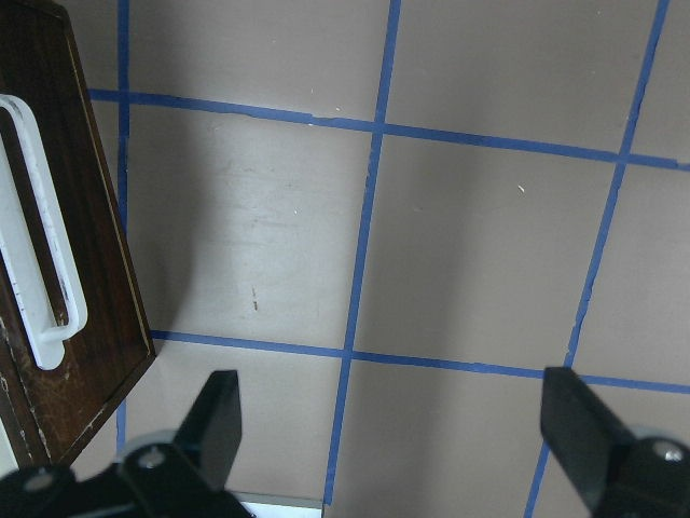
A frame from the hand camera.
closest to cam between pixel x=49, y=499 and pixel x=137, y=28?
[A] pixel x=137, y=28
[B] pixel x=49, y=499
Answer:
[B] pixel x=49, y=499
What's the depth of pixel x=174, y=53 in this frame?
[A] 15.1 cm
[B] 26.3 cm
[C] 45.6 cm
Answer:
[C] 45.6 cm
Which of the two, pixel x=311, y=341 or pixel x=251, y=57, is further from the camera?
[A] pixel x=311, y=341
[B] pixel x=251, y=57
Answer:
[A] pixel x=311, y=341
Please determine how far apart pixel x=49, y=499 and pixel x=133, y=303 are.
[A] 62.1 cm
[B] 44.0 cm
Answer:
[B] 44.0 cm
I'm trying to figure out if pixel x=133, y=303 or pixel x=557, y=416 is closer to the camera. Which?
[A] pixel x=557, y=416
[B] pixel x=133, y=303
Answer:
[A] pixel x=557, y=416
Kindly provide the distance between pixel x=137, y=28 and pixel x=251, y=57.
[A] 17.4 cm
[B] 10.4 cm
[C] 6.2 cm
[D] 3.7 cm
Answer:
[B] 10.4 cm
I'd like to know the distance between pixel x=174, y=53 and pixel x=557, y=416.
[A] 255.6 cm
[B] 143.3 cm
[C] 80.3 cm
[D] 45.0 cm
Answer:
[D] 45.0 cm
